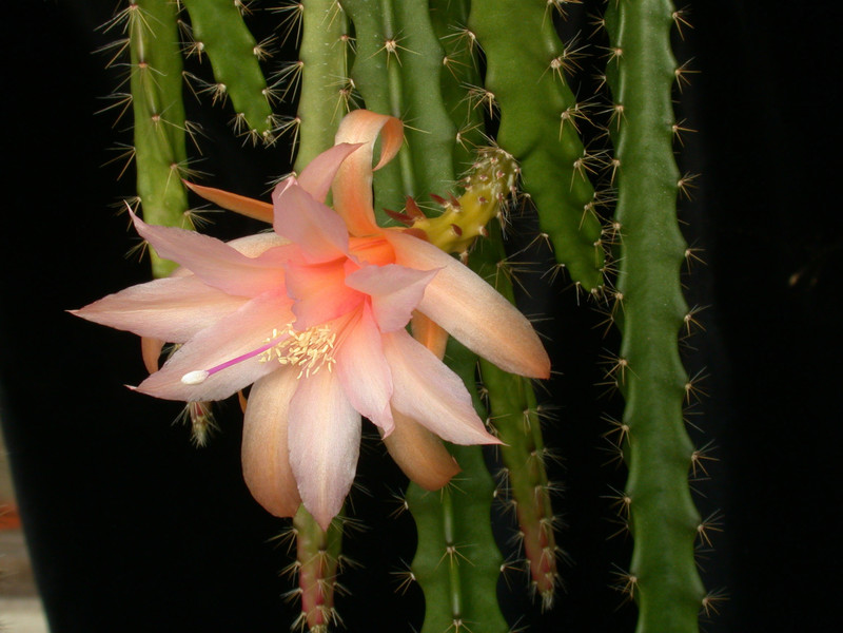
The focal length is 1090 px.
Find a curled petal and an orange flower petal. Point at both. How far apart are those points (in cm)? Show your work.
Curled petal: at (473, 309), depth ≈ 19.7 cm
Orange flower petal: at (361, 166), depth ≈ 20.4 cm
Offset in the image plane ≈ 3.4 cm
Depth offset = 20.4 - 19.7 = 0.7 cm
Straight-line distance = √(offset in the image plane² + depth offset²) = √(3.4² + 0.7²) = 3.5 cm
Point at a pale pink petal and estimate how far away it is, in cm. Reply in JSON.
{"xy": [163, 307], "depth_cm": 21.3}
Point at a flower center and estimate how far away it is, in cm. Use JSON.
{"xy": [283, 352], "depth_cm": 21.7}
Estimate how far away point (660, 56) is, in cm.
26.2
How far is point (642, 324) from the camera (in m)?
0.27
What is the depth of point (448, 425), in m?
0.20
